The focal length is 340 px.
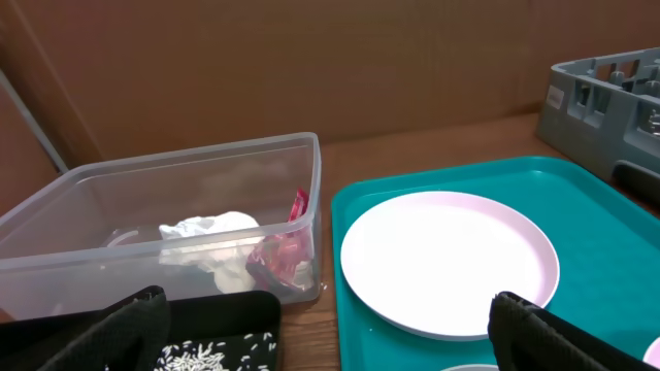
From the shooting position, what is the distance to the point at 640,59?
47.8 centimetres

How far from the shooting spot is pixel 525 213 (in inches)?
14.25

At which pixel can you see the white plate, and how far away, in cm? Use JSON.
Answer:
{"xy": [448, 261], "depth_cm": 31.6}

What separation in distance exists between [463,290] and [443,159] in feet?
0.84

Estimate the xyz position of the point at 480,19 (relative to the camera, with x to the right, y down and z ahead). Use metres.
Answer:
(0.230, -0.260, 0.515)

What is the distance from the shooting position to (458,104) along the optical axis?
0.59 m

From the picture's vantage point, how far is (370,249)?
33.7cm

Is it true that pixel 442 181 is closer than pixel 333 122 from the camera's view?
Yes

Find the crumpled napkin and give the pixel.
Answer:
(204,231)

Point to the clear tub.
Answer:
(155, 191)

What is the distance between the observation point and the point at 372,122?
60.2cm

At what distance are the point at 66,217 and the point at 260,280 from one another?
0.28 metres

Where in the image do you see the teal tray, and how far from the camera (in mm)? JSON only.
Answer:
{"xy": [583, 201], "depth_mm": 364}

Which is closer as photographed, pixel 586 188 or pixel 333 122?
pixel 586 188

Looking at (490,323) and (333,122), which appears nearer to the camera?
(490,323)

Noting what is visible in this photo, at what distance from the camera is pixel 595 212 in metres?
0.34

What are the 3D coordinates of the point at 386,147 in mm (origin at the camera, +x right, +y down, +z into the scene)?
(92, -65, 564)

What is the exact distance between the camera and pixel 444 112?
59.3 cm

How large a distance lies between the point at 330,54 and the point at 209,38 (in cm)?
19.6

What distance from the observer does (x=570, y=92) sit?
0.44m

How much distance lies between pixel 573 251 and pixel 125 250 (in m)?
0.39
